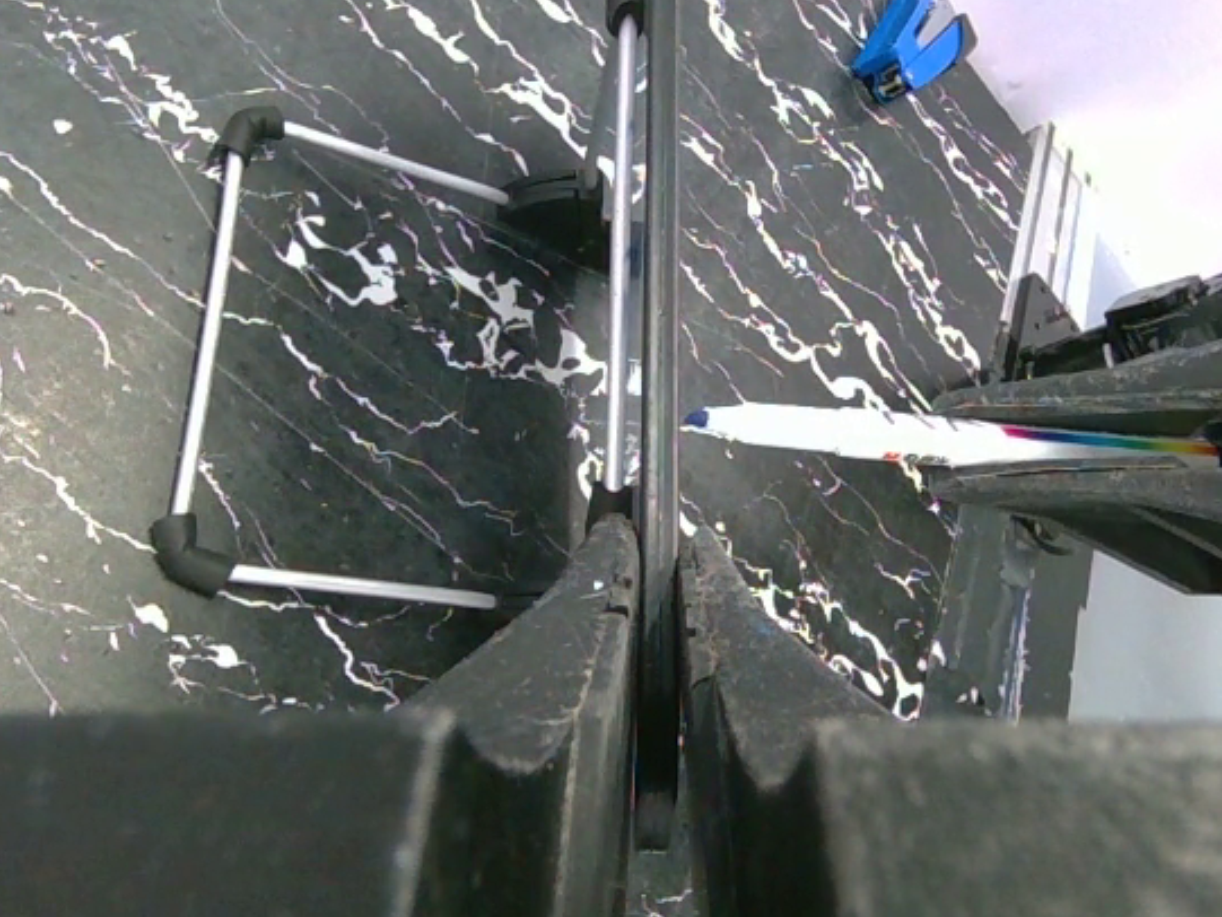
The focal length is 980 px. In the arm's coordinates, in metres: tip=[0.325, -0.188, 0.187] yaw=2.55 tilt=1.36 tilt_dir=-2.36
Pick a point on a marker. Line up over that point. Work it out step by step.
Marker: pixel (845, 432)
Going straight down, the gripper lands at: (239, 677)
Gap right in the picture ≈ 0.051 m
Gap up in the picture ≈ 0.033 m
Picture right, in the arm's axes = (cos(yaw), sin(yaw)) = (cos(2.55), sin(2.55)) = (-0.830, 0.558)
Picture up, in the arm's axes = (-sin(yaw), cos(yaw)) = (-0.558, -0.830)
Move = gap right × picture right + gap up × picture up = 0.051 × (-0.830, 0.558) + 0.033 × (-0.558, -0.830) = (-0.061, 0.001) m
Target = tip + move = (0.325, -0.188) + (-0.061, 0.001) = (0.264, -0.187) m
Distance to move = √((-0.061)² + 0.001²) = 0.061 m
Lined up before the move (within 0.02 m)? 0.061 ≥ 0.02, so no
